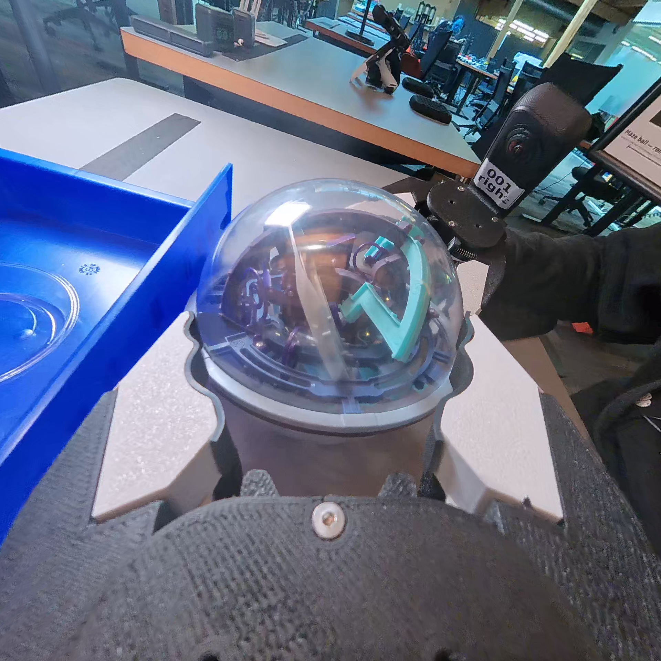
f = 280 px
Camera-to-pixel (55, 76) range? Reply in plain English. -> Roughly 465 millimetres from the viewpoint.
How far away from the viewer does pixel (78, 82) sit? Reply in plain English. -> Around 2080 millimetres.
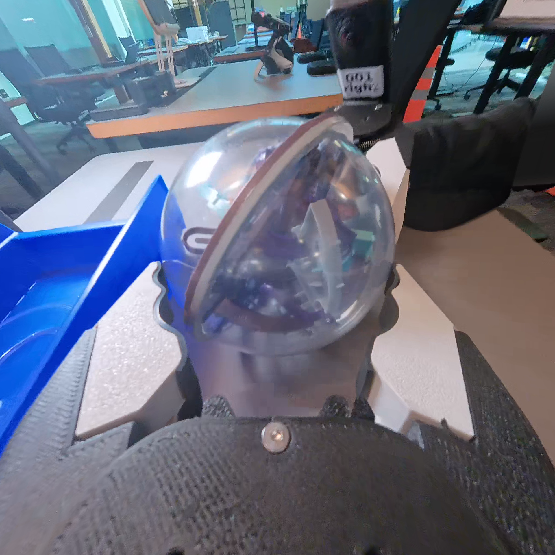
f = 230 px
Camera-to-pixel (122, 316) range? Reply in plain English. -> Roughly 86 millimetres from the viewpoint.
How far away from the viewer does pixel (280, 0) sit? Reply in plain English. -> Around 4794 millimetres.
